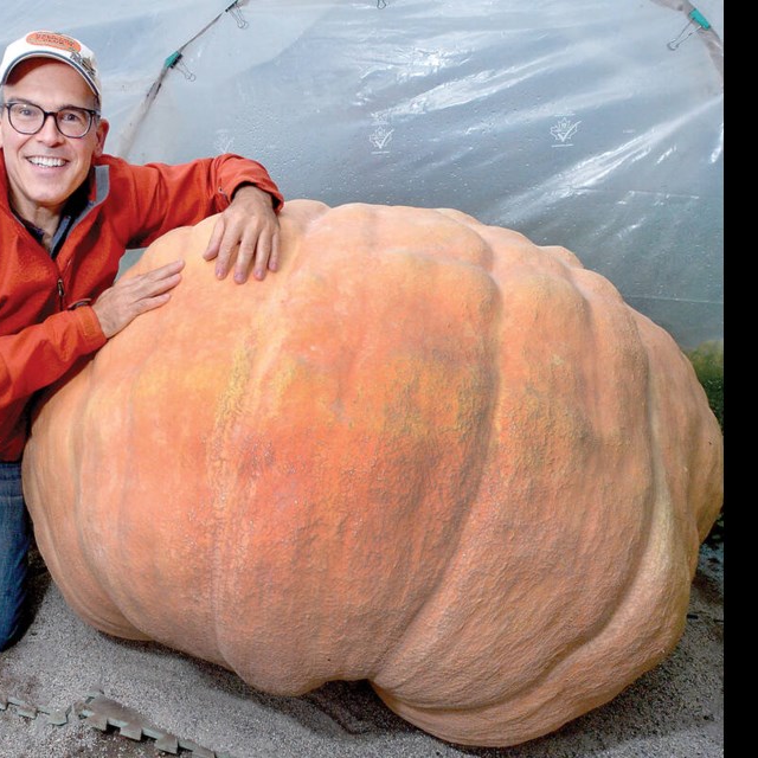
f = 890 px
Q: nearer the camera? the giant orange pumpkin or the red jacket
Reply in plain English.
A: The nearer one is the giant orange pumpkin.
